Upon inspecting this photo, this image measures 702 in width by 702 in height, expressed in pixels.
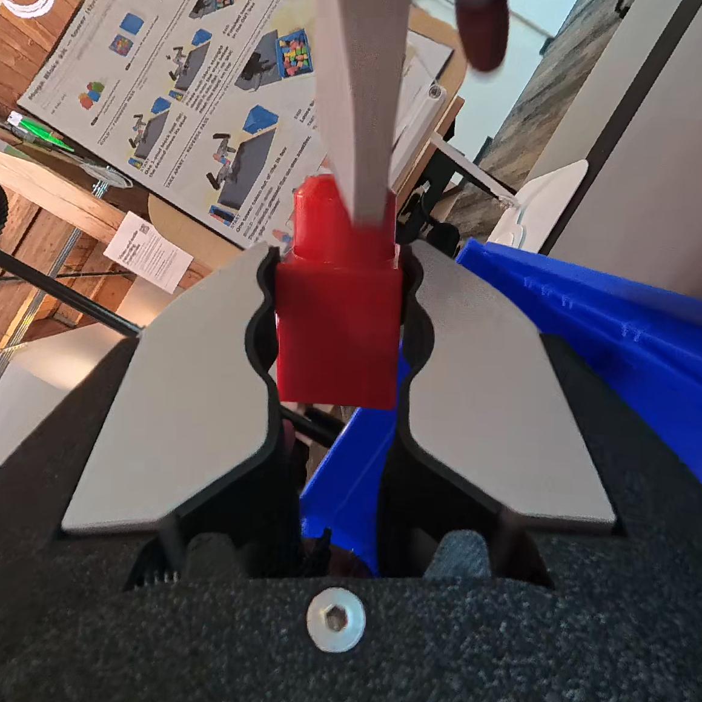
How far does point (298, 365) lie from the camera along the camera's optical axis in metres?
0.13

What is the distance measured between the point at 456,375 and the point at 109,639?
5.9 centimetres

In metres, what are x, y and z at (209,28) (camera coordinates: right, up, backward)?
(-0.157, 0.361, -0.491)

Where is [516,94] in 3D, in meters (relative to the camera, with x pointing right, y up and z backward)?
(1.629, 2.526, -4.491)

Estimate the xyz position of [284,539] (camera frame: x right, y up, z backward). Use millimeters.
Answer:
(-21, -56, -161)

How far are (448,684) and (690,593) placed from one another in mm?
31

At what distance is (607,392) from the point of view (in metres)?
0.08

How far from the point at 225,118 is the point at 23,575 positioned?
1.709ft

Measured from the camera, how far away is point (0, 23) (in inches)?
112.83

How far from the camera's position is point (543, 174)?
536 millimetres

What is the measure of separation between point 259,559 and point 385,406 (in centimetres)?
5.9

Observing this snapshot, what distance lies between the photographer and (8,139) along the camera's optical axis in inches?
112.63

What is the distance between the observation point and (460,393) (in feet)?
0.27

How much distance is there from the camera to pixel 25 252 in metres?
4.28

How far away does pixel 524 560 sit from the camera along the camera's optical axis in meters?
0.07

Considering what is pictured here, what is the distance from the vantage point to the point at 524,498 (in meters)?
0.07
